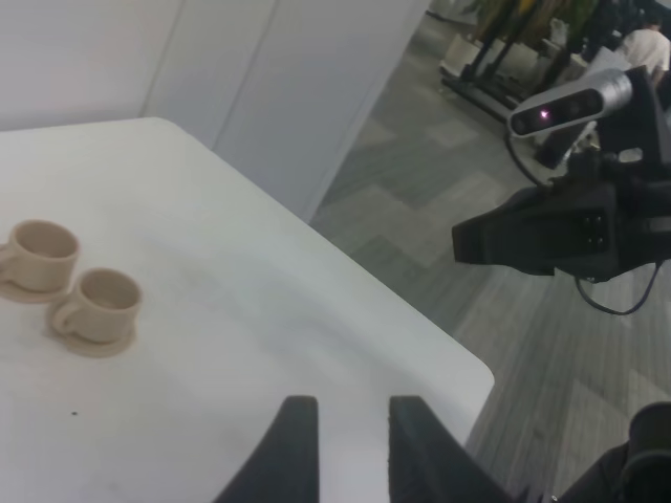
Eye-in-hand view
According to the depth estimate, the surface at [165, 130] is 781 mm from the camera.
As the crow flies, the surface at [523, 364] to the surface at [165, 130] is 1638 mm.
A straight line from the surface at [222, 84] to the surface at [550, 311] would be 1880 mm long.
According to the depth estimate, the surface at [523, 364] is 2098 mm from the camera.
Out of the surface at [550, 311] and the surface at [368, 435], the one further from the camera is the surface at [550, 311].
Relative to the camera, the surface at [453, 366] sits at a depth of 659 mm.
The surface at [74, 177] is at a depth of 627 mm.
